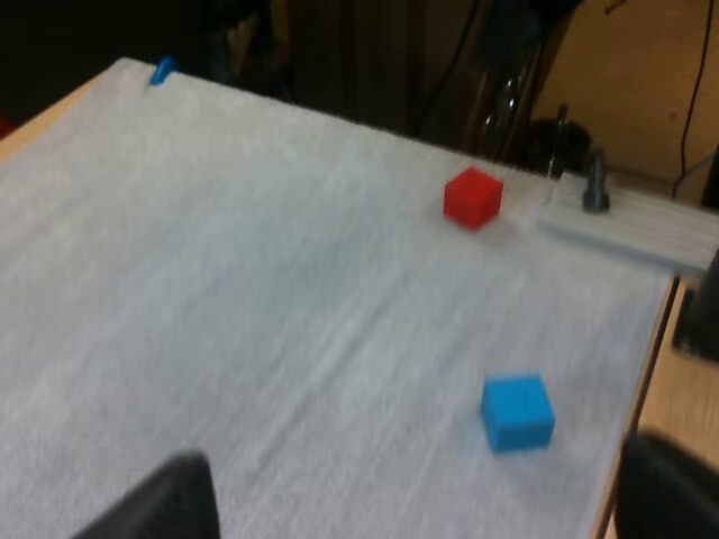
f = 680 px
In this photo, of the blue cube at column 517, row 412 and the red cube at column 472, row 199, the one closer to the camera is the blue cube.
Width-wise, the blue cube at column 517, row 412 comes in at 48 millimeters.
The span of the red cube at column 472, row 199 from edge to edge is 53 millimeters.
